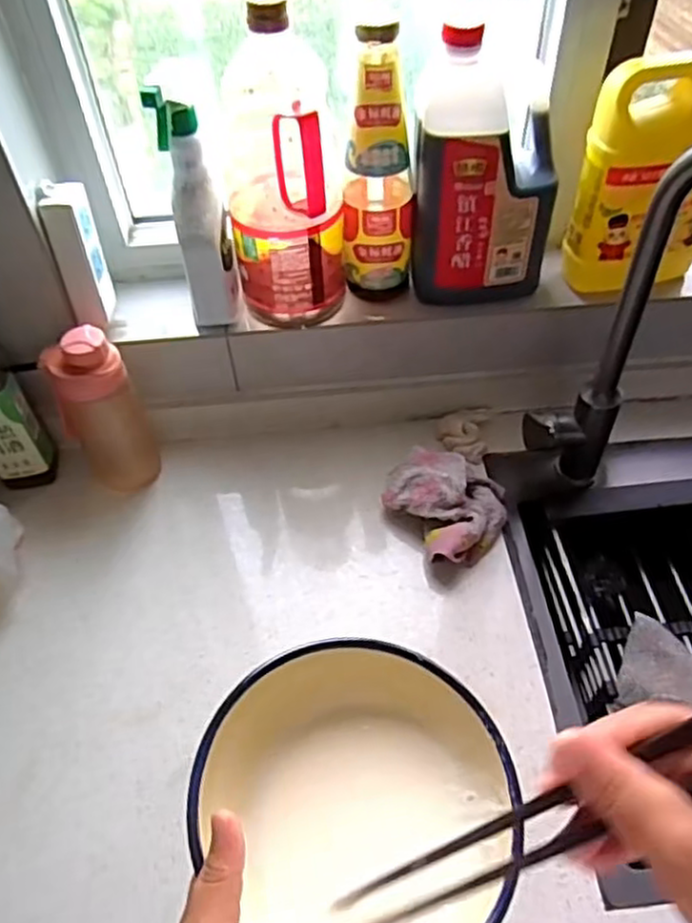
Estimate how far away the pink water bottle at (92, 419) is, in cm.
79.2
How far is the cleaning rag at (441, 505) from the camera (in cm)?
77.9
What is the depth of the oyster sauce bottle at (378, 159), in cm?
72.5
